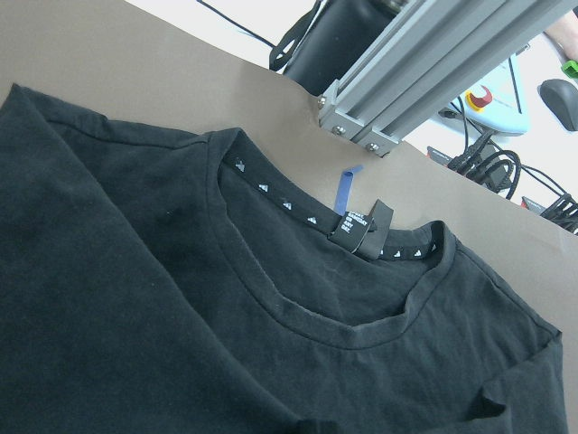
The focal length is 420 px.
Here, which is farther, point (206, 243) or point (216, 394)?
point (206, 243)

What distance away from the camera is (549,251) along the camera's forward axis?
0.415 m

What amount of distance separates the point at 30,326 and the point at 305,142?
0.694ft

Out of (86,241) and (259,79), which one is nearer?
(86,241)

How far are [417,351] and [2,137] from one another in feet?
0.929

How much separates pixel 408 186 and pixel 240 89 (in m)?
0.159

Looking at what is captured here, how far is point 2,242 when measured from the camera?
20.4 cm

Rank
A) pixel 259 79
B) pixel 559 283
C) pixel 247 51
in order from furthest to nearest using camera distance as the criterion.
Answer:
pixel 247 51 → pixel 559 283 → pixel 259 79

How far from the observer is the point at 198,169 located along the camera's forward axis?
260mm

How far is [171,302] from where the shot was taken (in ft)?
0.731

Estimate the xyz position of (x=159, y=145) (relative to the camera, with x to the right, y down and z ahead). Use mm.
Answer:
(-80, -46, 260)

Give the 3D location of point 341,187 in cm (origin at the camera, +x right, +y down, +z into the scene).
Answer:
(4.0, -2.4, 32.0)

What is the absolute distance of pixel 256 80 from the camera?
0.319 metres

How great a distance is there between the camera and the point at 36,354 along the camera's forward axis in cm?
19.5

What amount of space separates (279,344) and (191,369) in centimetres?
5.5

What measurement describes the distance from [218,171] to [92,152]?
0.245 ft

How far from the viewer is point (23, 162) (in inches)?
8.44

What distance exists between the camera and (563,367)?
14.23 inches

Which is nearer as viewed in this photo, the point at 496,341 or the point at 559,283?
the point at 496,341

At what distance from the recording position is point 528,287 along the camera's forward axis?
38.0 centimetres

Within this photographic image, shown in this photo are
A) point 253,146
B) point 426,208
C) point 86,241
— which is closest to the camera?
point 86,241

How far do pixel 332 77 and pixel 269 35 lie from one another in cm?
20.0

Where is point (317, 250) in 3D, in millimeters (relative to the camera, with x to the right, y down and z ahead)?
(19, 21, 288)
